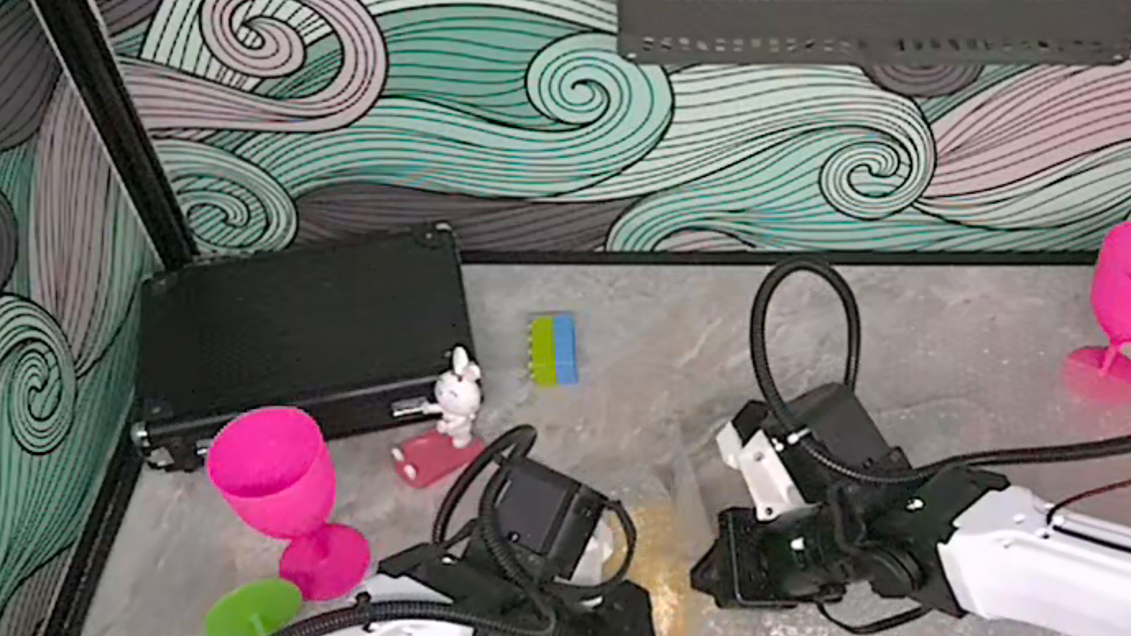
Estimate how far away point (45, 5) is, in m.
1.020
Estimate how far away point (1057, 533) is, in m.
0.616
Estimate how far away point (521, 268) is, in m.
1.232
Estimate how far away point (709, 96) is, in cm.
112.7
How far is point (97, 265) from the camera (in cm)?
113.0
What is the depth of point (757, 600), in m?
0.803
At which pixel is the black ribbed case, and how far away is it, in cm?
(360, 324), 119.7 cm
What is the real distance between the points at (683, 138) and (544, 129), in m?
0.135
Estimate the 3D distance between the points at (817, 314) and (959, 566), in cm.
57.2
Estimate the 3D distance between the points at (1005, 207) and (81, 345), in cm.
90.1
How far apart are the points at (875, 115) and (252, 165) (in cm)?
62.3
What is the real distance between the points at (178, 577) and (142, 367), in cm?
20.2
